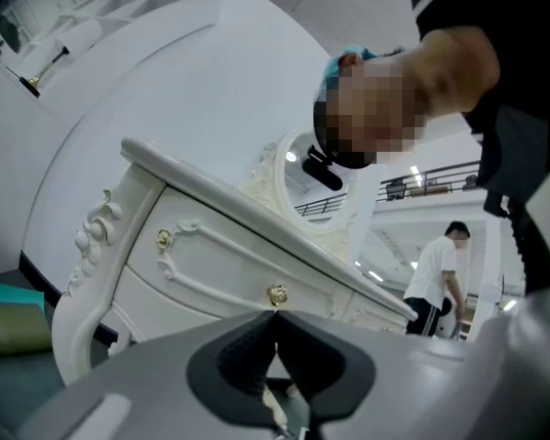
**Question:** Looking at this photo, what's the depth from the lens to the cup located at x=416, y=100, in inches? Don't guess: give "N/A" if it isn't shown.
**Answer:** N/A

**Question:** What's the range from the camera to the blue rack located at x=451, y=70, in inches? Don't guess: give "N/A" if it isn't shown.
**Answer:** N/A

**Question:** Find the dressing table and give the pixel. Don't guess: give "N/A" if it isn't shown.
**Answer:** x=215, y=270

